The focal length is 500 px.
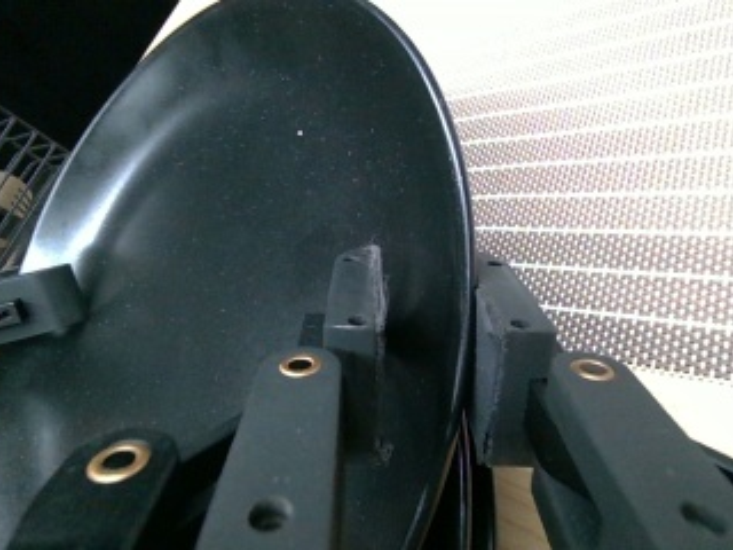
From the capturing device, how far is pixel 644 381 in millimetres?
118

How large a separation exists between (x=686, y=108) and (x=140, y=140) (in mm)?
205

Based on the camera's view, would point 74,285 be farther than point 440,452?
Yes

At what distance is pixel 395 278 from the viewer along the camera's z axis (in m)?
0.116

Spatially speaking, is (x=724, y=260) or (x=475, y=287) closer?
(x=475, y=287)

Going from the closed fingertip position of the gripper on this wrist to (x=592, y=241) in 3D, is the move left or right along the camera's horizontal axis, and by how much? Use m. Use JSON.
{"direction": "right", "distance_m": 0.054}

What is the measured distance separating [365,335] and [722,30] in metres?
0.156

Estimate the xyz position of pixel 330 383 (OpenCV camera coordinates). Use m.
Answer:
(-0.005, 0.015, 0.068)

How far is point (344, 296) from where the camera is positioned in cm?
8.4

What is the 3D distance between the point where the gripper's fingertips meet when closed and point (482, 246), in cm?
5.9

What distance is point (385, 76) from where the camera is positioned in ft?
0.419

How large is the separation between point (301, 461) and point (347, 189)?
105mm

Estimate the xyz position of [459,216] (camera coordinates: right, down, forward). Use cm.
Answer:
(1.8, -1.1, 9.4)

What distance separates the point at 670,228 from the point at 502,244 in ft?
0.153

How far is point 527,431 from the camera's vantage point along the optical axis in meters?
0.075

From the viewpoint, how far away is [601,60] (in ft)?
0.560

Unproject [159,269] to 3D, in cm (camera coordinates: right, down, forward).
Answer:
(-8.5, -0.2, 20.5)

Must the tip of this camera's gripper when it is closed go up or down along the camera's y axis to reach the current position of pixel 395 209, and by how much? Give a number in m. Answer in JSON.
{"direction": "up", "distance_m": 0.023}

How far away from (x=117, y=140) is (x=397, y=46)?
0.151 meters

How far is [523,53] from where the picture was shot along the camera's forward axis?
0.642 feet

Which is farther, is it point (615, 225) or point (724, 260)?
point (615, 225)

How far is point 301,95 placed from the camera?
0.169m

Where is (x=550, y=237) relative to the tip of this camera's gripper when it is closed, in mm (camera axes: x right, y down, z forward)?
(45, -18, 38)

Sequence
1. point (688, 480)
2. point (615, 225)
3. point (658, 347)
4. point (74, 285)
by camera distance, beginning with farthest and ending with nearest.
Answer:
point (74, 285) → point (615, 225) → point (658, 347) → point (688, 480)

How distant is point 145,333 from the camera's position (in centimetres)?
19.9

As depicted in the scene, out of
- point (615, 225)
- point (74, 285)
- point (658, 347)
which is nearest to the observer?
point (658, 347)

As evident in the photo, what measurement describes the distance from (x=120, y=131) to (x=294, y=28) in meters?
0.100
